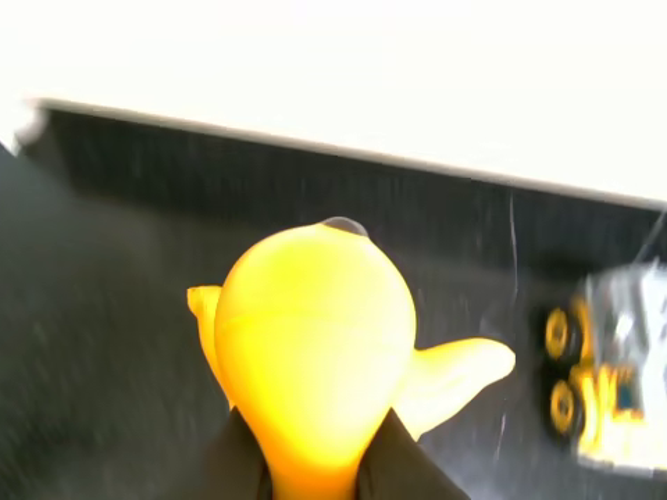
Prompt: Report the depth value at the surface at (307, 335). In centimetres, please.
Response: 7.0

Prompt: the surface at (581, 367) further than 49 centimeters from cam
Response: No.

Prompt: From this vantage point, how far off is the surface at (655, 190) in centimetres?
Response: 26.1

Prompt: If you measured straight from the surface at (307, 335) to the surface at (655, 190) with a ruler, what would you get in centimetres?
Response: 26.3

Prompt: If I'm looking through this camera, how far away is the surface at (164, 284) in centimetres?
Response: 29.7

